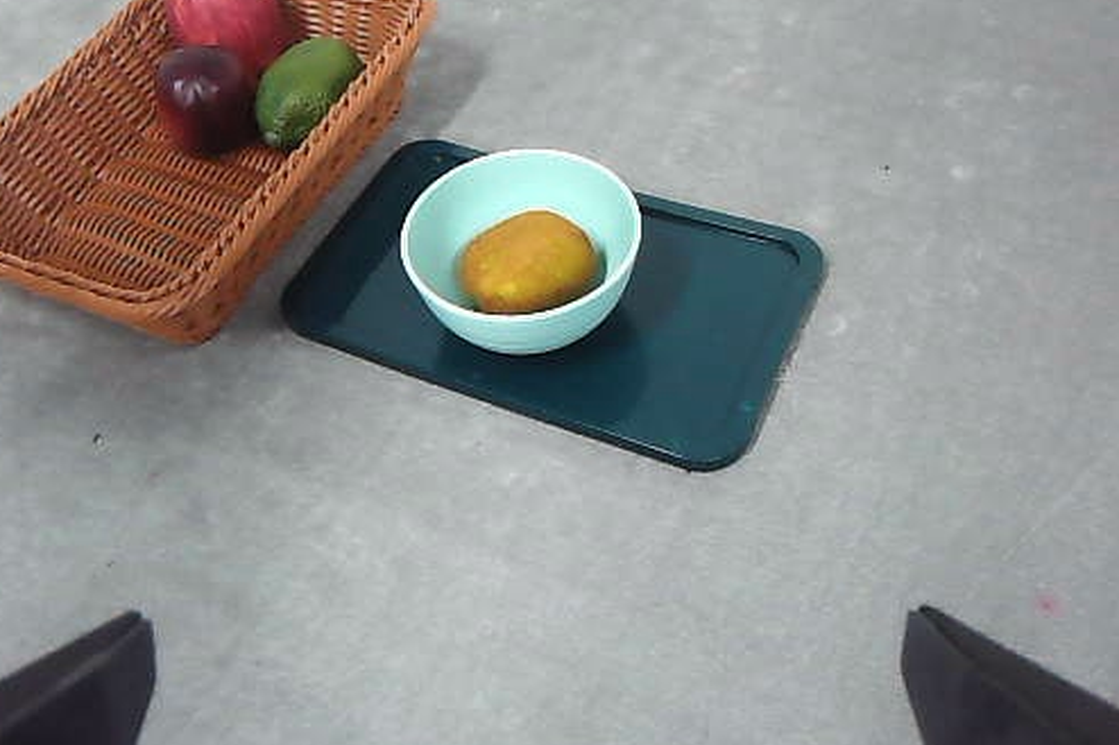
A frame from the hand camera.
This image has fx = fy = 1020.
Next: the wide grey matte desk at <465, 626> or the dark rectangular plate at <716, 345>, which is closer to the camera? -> The wide grey matte desk
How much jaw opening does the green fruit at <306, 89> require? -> 0.045m
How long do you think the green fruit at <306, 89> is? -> 0.074m
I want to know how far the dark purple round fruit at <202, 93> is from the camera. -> 0.591m
